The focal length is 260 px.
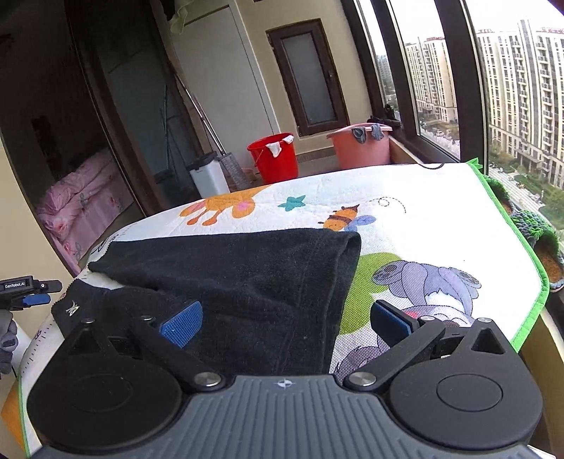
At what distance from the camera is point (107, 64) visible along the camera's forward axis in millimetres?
1017

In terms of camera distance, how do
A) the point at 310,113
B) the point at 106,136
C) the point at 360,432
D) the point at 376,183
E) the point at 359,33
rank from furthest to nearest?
the point at 310,113
the point at 359,33
the point at 106,136
the point at 376,183
the point at 360,432

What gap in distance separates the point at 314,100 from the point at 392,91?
0.651m

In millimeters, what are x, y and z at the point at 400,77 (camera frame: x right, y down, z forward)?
(632, -886, 1127)

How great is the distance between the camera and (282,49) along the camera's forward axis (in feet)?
5.487

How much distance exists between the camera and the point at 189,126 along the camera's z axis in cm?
200.9

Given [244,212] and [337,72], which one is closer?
[244,212]

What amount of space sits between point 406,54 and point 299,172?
1175mm

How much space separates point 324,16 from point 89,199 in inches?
87.24

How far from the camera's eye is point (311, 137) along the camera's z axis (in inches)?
80.54

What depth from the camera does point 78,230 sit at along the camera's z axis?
4.446ft

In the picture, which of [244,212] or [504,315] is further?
[244,212]

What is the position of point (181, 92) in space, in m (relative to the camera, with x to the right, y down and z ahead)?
(-0.867, -1.244, 1.834)

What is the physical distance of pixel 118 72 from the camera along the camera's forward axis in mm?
1429

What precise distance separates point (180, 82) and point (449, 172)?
86.04 inches

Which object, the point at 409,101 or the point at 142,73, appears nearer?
the point at 409,101

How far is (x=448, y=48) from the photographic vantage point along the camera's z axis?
21.06 inches

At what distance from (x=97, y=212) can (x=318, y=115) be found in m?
1.887

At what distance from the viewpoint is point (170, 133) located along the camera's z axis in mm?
1946

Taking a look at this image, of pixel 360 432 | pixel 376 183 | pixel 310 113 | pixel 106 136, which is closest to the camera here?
pixel 360 432

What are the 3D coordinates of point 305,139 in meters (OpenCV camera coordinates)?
(0.173, -0.833, 2.061)

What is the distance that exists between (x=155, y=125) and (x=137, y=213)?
77.7cm

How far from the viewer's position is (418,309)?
17.1 cm
